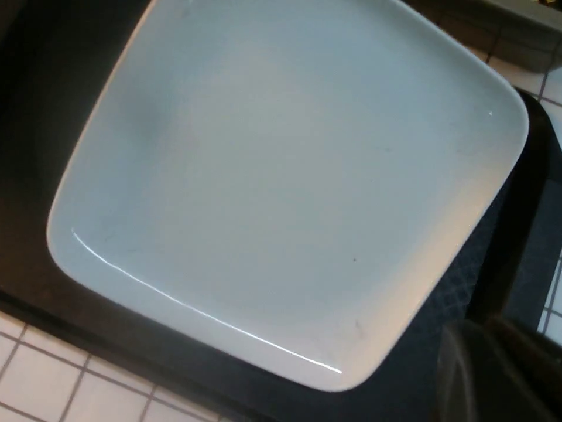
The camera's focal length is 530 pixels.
the surface at [3, 298] camera depth (inches): 14.2
real distance the surface at [490, 58] to the surface at [3, 298] (inches): 15.9
more distant: the surface at [168, 353] or the surface at [490, 58]: surface at [490, 58]
depth to the surface at [72, 313] (inches): 14.2
depth reading for the surface at [93, 322] (inches): 14.1
the surface at [555, 165] camera range (inches): 14.9
the surface at [6, 357] depth from viewpoint (inches): 13.9
